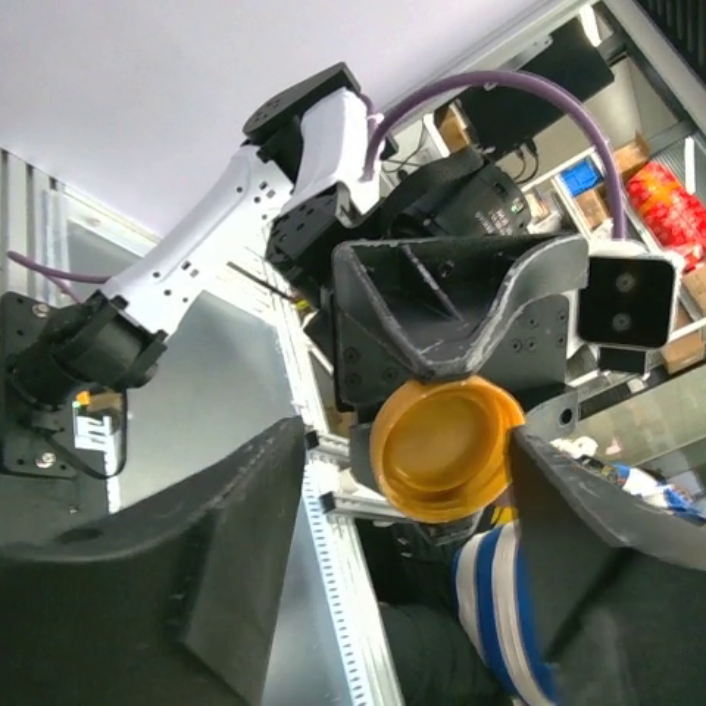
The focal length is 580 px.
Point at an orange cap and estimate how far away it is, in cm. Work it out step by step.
Location: (439, 444)
Endpoints: (443, 383), (453, 520)
Size in pixels = √((453 − 443)² + (520 − 383)²) = 137 px
True size ≈ 3.7 cm
Depth = focal length × true size ÷ size in pixels = 580 × 3.7 ÷ 137 = 15.7 cm
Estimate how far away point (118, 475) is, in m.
0.607
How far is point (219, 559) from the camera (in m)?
0.088
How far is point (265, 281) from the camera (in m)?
1.109
